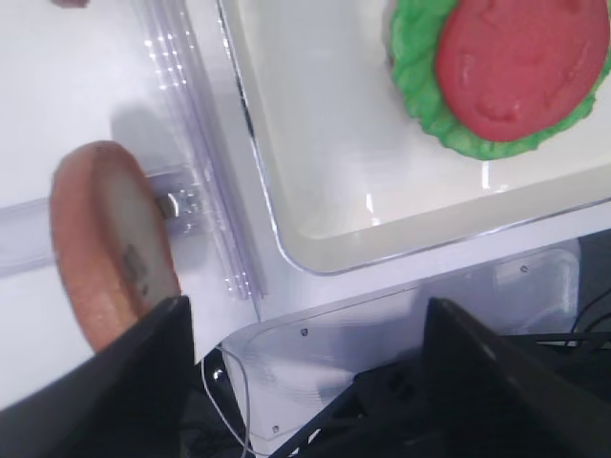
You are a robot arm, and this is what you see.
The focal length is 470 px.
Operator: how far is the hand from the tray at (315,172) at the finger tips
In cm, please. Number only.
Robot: 14.0
